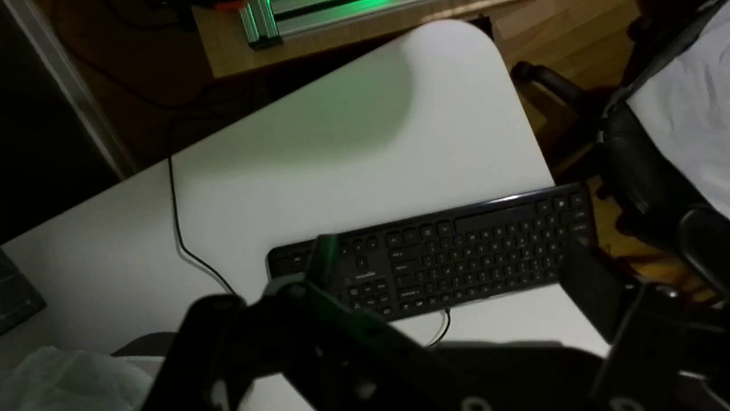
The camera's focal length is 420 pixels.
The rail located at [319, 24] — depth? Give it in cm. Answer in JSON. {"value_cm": 51.0}
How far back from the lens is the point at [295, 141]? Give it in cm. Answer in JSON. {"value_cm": 54.6}
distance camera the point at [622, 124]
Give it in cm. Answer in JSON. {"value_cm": 87.0}
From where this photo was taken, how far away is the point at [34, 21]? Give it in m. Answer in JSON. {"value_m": 1.219}
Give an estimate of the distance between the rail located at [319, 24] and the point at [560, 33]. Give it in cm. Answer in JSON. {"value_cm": 107.8}
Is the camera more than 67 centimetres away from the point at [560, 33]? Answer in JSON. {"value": true}
